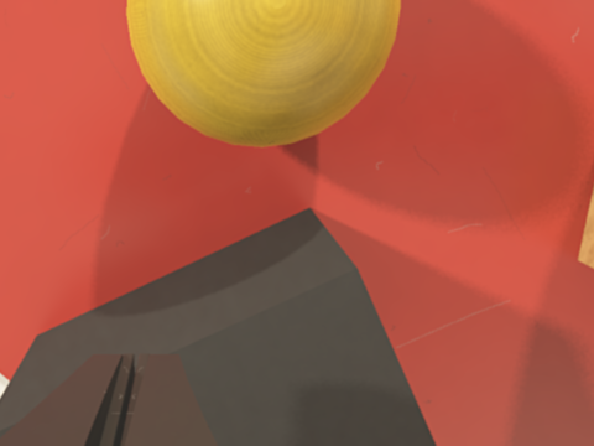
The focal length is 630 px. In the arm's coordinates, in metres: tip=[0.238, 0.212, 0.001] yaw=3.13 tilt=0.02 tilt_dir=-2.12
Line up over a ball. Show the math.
Ball: pixel (261, 62)
Going straight down, the gripper lands at: (163, 257)
Gap right in the image ≈ 0.021 m
Gap up in the image ≈ 0.053 m
Image right, in the arm's axes = (cos(yaw), sin(yaw)) = (cos(3.13), sin(3.13)) = (-1.000, 0.012)
Image up, in the arm's axes = (-sin(yaw), cos(yaw)) = (-0.012, -1.000)
Move = gap right × image right + gap up × image up = 0.021 × (-1.000, 0.012) + 0.053 × (-0.012, -1.000) = (-0.022, -0.053) m
Goal = tip + move = (0.238, 0.212) + (-0.022, -0.053) = (0.216, 0.159) m
Length of the move = √((-0.022)² + (-0.053)²) = 0.057 m
Lined up to begin with (within 0.02 m)? 0.057 ≥ 0.02, so no
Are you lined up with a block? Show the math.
Block: pixel (248, 346)
Going straight down, the gripper lands at: (163, 257)
Gap right in the image ≈ 0.020 m
Gap up in the image ≈ -0.002 m
Image right, in the arm's axes = (cos(yaw), sin(yaw)) = (cos(3.13), sin(3.13)) = (-1.000, 0.012)
Image up, in the arm's axes = (-sin(yaw), cos(yaw)) = (-0.012, -1.000)
Move = gap right × image right + gap up × image up = 0.020 × (-1.000, 0.012) + (-0.002) × (-0.012, -1.000) = (-0.020, 0.002) m
Goal = tip + move = (0.238, 0.212) + (-0.020, 0.002) = (0.218, 0.214) m
Length of the move = √((-0.020)² + 0.002²) = 0.02010 m
Lined up (within 0.02 m)? 0.02010 ≥ 0.02, so no
